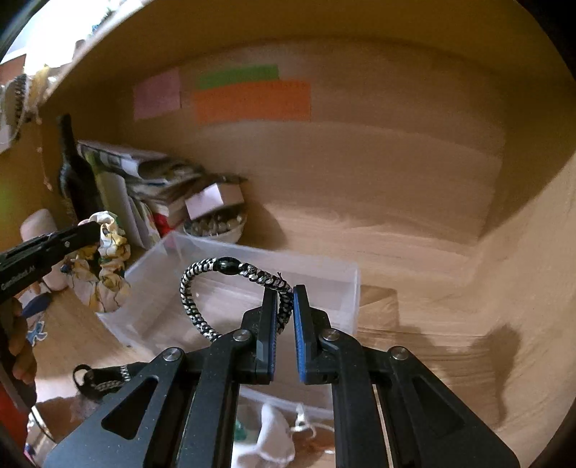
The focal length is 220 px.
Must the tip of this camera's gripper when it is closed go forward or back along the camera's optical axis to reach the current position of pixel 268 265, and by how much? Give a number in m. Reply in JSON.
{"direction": "forward", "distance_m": 0.134}

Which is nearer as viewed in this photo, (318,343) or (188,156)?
(318,343)

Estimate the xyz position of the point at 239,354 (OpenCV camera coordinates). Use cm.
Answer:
(-1.5, 4.0, 6.8)

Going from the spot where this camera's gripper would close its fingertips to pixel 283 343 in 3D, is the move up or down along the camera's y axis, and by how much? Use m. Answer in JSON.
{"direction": "down", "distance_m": 0.083}

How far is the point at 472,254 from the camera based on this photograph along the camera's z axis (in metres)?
0.287

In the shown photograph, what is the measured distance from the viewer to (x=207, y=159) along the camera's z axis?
36.9 cm

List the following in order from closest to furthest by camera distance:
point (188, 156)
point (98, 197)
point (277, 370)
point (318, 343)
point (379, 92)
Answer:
point (318, 343) < point (277, 370) < point (379, 92) < point (98, 197) < point (188, 156)

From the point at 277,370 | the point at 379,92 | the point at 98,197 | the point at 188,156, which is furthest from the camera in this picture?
the point at 188,156

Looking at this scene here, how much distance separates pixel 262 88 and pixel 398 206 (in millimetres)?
275

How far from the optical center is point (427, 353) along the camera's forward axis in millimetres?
199

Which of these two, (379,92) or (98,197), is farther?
(98,197)

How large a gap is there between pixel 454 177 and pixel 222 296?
383mm

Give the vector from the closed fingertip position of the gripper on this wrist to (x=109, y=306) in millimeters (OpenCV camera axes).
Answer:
(-144, 20, 7)

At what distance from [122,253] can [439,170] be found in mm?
393

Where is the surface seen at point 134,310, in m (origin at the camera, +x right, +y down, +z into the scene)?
(-0.182, 0.088, 0.218)

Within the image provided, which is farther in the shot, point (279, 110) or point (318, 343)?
point (279, 110)

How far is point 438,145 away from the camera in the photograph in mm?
239

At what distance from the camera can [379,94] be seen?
0.233 meters

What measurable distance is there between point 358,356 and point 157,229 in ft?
1.222

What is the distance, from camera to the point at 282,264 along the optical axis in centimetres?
25.6

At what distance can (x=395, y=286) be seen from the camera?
29.9 cm

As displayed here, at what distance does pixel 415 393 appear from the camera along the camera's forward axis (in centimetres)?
4.4

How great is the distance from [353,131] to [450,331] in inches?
12.19

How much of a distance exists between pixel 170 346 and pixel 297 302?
209 mm

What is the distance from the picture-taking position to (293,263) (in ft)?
0.822

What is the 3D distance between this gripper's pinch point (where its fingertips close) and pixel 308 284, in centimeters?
13.6

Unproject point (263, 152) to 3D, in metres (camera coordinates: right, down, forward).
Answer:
(-0.030, -0.137, 0.334)
